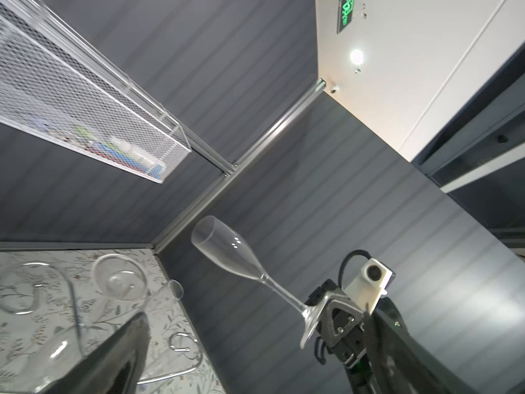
Input: How far ahead, along the approach direction, is the rack seen at x=24, y=73 from the gripper fingers? Use a full sentence.
Output: The forward offset of the rack seen at x=24, y=73 from the gripper's fingertips along the approach axis is 23.6 centimetres.
Input: Is it a move to the right to line the TCP up with the rack seen at x=24, y=73? True or false?
Output: False
